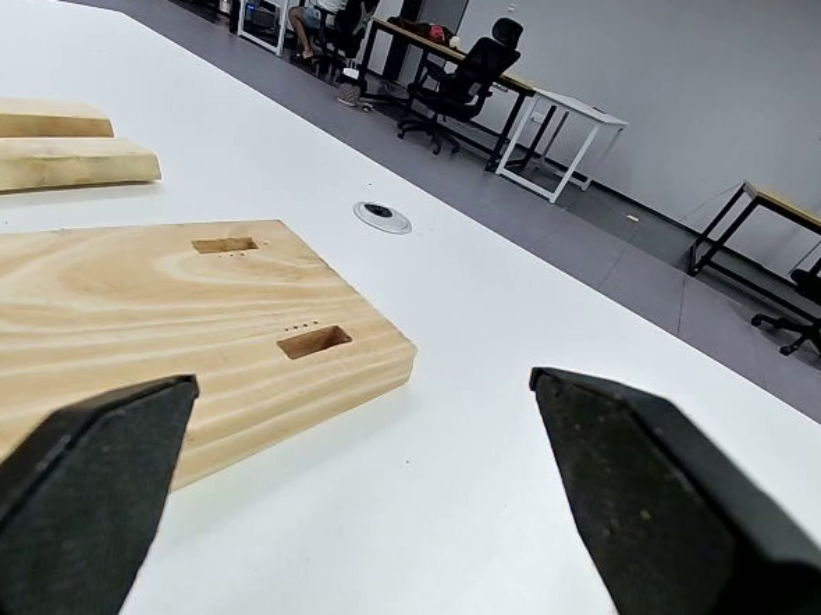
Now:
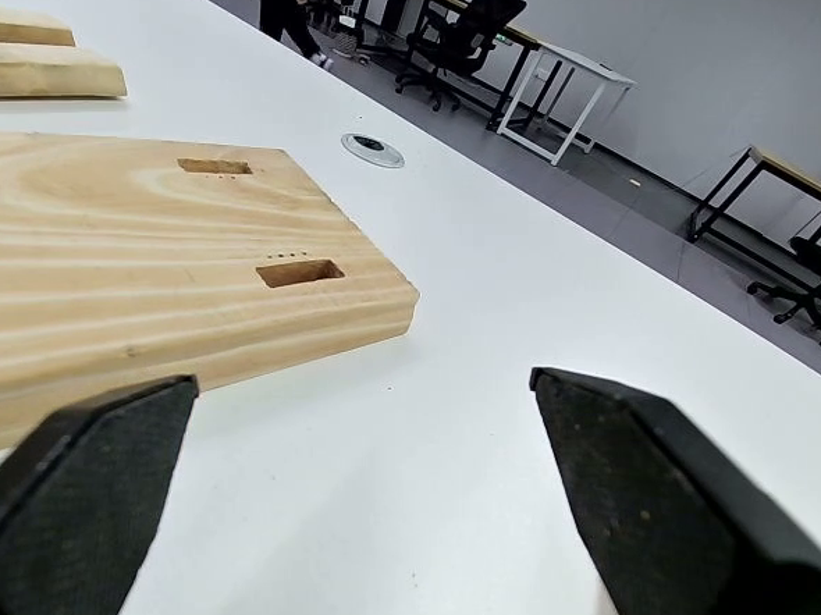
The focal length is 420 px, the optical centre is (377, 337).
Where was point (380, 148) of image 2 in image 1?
[389, 214]
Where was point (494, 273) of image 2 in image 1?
[497, 335]
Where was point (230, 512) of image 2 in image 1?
[266, 585]
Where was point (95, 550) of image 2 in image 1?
on the gripper
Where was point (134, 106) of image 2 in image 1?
[165, 189]
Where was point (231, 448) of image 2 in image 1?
[265, 522]
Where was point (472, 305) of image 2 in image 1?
[477, 369]
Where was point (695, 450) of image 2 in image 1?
on the gripper
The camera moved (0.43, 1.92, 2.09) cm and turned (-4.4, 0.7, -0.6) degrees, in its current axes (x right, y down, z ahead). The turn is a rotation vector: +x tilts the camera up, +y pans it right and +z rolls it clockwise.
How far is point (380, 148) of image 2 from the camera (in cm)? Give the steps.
Match in image 1: (389, 214)
Lens distortion: small
With the camera's turn undone = (389, 214) rotated by (4.4, -0.7, 0.6) degrees = (386, 178)
Shift in y = 178 − 148 = 30 px
Pixels from centre = 178 − 337 = -159 px
Depth = (focal length × move down − pixels from centre × move ahead) / shift = (420 × 1.92 − (-159) × 2.09) / 30 = (806.4 − (-332.31)) / 30 = 1138.71 / 30 = 38.0 cm
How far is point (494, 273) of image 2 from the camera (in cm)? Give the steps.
Match in image 1: (497, 335)
Lens distortion: small
With the camera's turn undone = (497, 335) rotated by (4.4, -0.7, 0.6) degrees = (492, 304)
Shift in y = 304 − 273 = 31 px
Pixels from centre = 304 − 337 = -33 px
Depth = (focal length × move down − pixels from centre × move ahead) / shift = (420 × 1.92 − (-33) × 2.09) / 31 = (806.4 − (-68.97)) / 31 = 875.37 / 31 = 28.2 cm
